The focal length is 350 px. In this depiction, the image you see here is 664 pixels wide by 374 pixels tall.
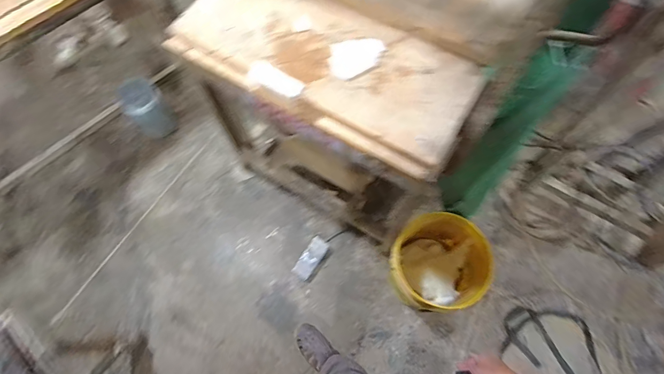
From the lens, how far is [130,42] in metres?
2.142

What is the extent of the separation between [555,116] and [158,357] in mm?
2167

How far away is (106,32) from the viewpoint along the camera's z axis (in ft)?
6.608

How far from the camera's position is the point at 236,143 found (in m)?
1.471

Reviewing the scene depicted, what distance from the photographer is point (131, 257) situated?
1.580 m

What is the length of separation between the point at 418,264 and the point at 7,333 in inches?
49.71

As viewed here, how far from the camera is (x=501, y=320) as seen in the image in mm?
1411

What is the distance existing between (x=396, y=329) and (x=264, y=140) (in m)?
0.965

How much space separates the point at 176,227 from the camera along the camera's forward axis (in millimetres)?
1620

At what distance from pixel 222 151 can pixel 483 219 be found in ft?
4.083

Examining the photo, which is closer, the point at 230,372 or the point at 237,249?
the point at 230,372

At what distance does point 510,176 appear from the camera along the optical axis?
1721 millimetres

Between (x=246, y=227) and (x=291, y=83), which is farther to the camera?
(x=246, y=227)

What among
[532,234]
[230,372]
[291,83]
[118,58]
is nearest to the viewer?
[291,83]

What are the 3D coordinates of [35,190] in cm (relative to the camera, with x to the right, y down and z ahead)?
(-153.6, 1.7, 182.8)

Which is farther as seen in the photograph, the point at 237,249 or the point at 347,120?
the point at 237,249

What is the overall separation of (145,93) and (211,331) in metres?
1.098

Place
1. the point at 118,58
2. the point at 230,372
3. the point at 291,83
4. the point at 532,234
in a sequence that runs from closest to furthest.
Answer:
the point at 291,83
the point at 230,372
the point at 532,234
the point at 118,58

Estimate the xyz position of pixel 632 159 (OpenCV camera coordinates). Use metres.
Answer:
(1.197, -0.108, 1.406)

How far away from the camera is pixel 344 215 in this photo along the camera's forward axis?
4.803 ft

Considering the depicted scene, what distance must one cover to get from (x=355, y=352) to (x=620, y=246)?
4.019ft

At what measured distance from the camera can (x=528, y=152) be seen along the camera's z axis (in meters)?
1.729

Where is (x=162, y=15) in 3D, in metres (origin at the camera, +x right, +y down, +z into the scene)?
(-0.862, -0.874, 1.805)
